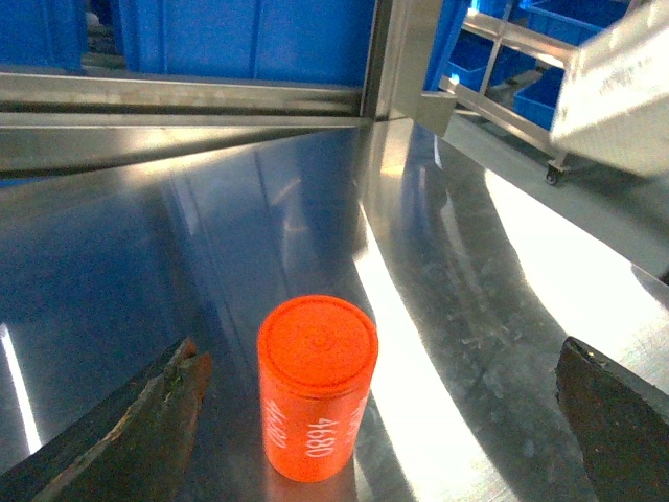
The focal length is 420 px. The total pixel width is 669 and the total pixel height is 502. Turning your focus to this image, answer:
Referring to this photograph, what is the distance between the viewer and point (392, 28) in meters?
0.477

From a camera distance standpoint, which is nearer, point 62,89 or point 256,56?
point 62,89

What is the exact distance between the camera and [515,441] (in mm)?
235

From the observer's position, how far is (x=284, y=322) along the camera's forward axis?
6.82 inches

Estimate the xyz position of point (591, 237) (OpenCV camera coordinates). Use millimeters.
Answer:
(248, -22, 412)

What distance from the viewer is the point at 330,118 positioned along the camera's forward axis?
556 mm

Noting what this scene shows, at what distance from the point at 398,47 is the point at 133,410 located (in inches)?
20.41

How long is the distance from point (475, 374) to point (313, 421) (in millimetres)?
144

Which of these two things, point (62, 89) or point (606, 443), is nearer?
point (606, 443)

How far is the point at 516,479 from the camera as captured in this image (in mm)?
220

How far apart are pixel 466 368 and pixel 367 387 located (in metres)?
0.127

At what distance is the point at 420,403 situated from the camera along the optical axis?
0.817ft

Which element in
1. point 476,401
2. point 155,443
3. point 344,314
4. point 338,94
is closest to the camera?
point 155,443

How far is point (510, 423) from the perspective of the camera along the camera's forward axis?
0.802 ft

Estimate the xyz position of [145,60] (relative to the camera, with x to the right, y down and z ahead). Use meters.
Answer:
(-0.209, -0.216, 0.450)

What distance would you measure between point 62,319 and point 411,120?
0.479 meters

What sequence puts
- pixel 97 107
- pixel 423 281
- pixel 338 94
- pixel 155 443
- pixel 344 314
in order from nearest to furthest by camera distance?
1. pixel 155 443
2. pixel 344 314
3. pixel 423 281
4. pixel 97 107
5. pixel 338 94

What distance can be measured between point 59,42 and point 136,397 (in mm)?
519

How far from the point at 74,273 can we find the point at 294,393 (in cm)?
23.7

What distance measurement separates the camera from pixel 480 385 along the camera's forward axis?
0.262m

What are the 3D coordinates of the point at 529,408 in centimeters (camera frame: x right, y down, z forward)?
(11.5, 9.0, 25.3)

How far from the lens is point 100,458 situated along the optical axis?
66mm

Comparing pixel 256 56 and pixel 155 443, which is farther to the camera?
pixel 256 56
